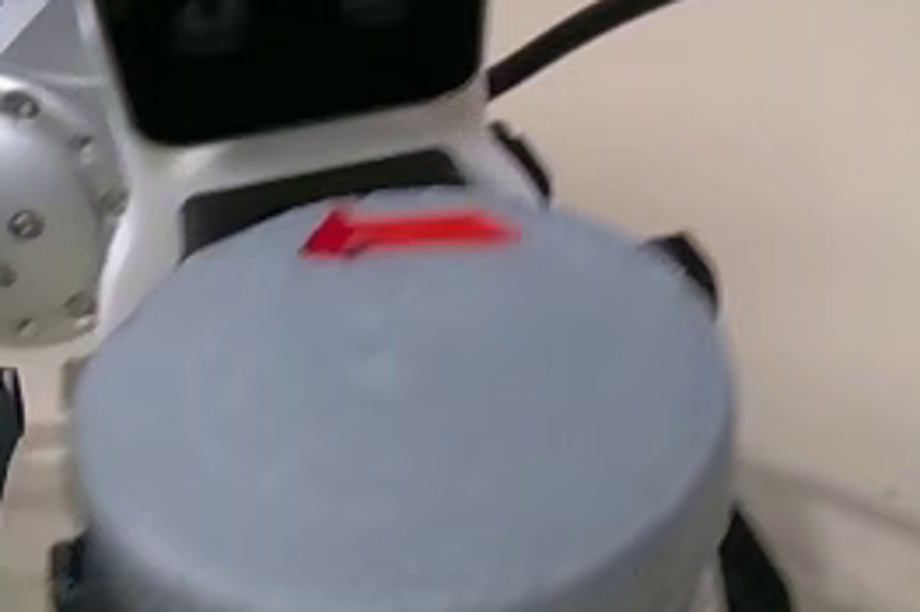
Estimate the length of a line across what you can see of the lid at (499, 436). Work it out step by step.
Actual size ≈ 4.2 cm
Opposite edges: (85, 502), (728, 400)
Size in pixels = sqrt((728 - 85)^2 + (502 - 400)^2) = 651 px
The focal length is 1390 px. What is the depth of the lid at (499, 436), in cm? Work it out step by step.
Distance from the camera = focal length * actual size / size in pixels = 1390 * 4.2 / 651 = 9.0 cm
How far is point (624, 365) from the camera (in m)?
0.092
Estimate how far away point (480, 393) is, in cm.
9.1
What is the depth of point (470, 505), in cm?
8.2
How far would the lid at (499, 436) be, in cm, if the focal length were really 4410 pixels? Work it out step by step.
Distance from the camera = focal length * actual size / size in pixels = 4410 * 4.2 / 651 = 28.5 cm
